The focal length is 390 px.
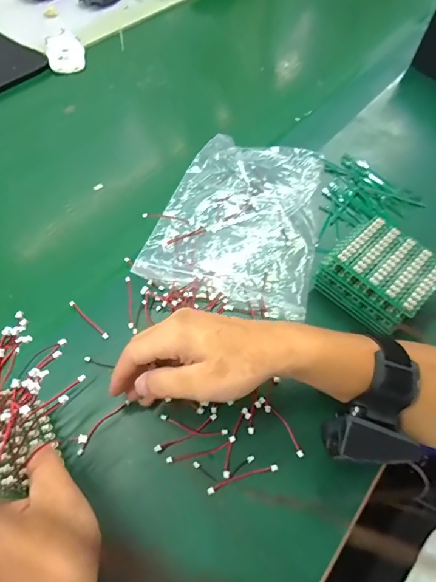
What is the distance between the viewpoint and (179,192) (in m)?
0.460

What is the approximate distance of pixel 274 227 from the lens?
1.463 feet

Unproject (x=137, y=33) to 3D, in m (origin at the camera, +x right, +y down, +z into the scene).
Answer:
(-0.144, -0.460, 0.697)

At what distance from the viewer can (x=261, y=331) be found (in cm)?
28.5

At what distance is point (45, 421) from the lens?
0.986 feet

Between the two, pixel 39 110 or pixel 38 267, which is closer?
pixel 39 110

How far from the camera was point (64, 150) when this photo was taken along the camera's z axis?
671 millimetres

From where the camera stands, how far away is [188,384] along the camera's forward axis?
0.871ft

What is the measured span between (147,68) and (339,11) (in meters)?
1.238

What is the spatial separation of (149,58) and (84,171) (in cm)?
22.6

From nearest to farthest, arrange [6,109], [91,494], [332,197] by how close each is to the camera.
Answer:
[91,494], [332,197], [6,109]

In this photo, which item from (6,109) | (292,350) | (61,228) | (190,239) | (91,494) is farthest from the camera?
(61,228)

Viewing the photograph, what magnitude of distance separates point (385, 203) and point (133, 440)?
1.281 feet

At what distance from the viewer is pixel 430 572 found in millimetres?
395

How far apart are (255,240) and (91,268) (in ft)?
1.427

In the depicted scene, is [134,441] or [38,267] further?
[38,267]

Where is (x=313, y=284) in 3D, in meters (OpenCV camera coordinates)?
(0.098, -0.007, 0.402)

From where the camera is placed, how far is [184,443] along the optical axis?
1.040 feet

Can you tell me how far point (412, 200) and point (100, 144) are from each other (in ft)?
1.654

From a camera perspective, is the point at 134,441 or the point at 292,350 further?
the point at 134,441

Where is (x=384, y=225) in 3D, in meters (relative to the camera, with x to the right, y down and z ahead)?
(0.166, -0.065, 0.390)

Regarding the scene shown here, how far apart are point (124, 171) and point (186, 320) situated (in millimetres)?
513

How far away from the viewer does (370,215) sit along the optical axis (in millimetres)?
462
